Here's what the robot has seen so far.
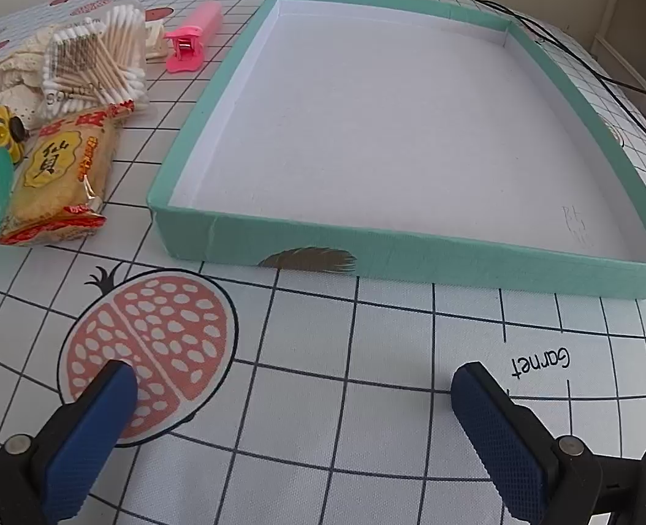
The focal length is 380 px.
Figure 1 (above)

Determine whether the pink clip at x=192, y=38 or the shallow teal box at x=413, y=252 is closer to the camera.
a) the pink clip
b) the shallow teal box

b

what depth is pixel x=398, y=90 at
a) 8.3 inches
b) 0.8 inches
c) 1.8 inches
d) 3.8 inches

a

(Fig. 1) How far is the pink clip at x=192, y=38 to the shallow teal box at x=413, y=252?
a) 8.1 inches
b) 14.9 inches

a

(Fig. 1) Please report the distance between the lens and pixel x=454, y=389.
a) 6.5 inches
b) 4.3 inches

b

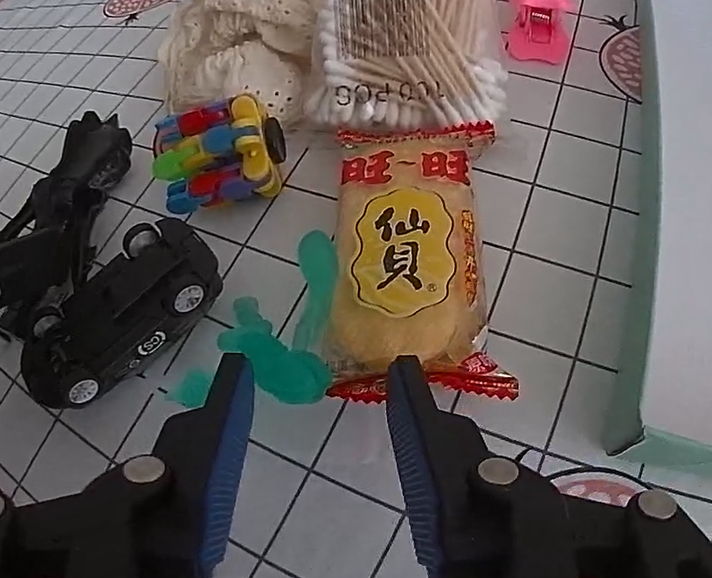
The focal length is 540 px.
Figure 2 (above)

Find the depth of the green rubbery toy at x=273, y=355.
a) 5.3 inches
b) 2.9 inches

a

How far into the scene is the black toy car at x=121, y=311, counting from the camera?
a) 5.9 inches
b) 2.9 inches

a

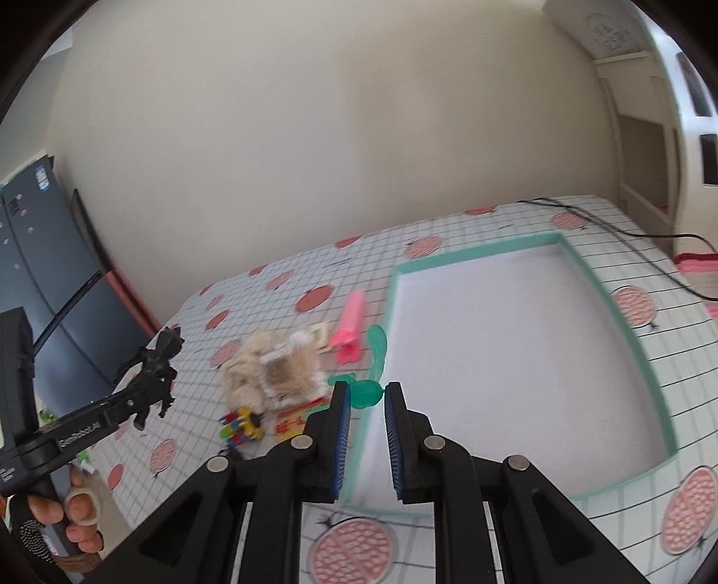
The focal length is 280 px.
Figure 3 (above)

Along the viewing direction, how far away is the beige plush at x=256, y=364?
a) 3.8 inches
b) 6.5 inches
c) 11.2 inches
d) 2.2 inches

c

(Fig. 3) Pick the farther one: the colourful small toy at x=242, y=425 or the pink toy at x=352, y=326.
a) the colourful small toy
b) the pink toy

b

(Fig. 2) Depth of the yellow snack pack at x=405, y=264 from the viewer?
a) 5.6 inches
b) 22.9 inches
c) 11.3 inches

a

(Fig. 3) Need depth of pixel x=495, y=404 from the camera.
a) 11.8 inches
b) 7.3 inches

b

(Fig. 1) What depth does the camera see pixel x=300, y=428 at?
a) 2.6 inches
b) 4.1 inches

b

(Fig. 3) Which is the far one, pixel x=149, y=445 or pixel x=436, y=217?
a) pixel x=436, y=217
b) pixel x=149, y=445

a

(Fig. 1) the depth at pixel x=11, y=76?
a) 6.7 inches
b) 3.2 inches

a

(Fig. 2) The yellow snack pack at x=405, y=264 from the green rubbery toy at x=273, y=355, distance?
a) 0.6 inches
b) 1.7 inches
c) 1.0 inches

b

